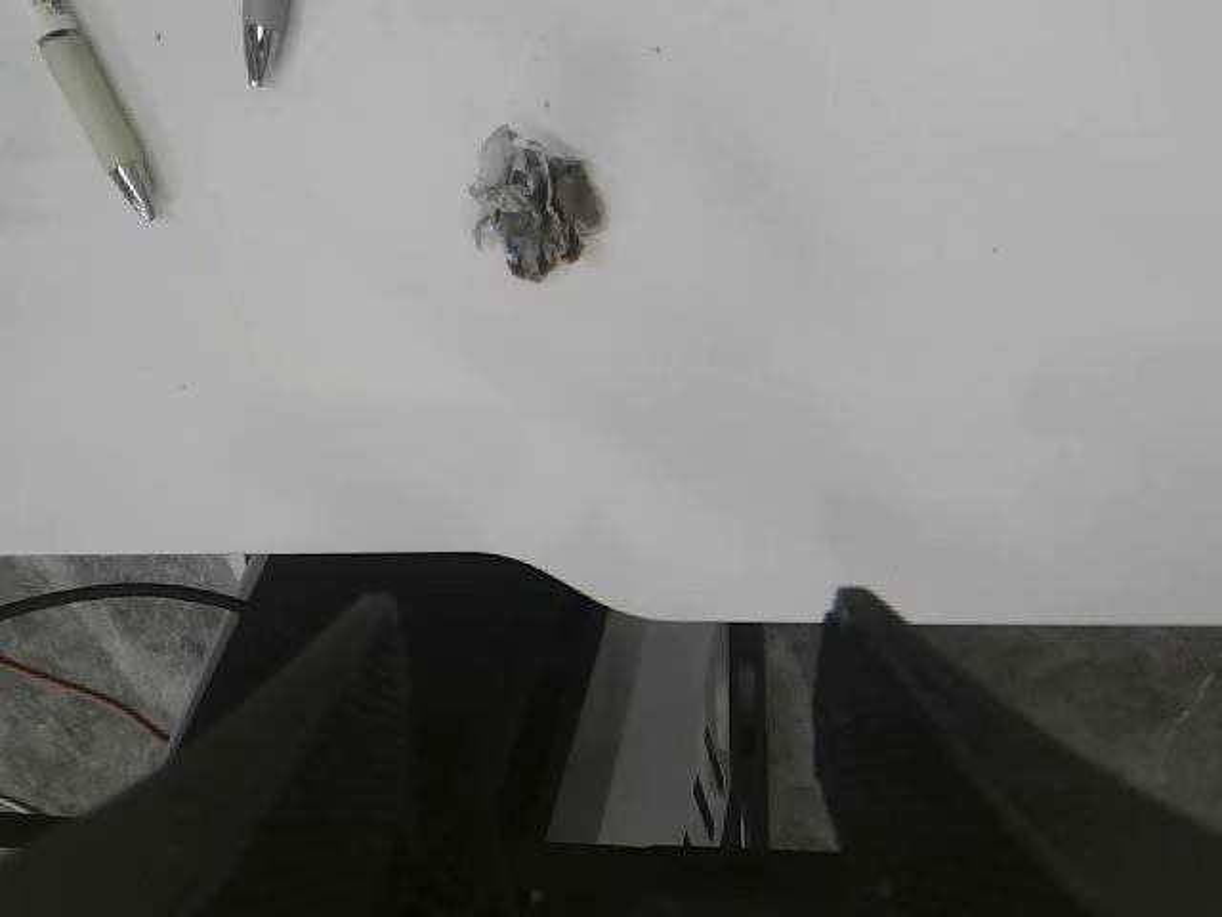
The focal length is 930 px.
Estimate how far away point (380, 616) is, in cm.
10.9
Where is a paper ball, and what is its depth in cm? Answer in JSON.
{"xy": [531, 201], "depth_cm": 24.7}
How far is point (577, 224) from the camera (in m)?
0.26
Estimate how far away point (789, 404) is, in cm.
27.8
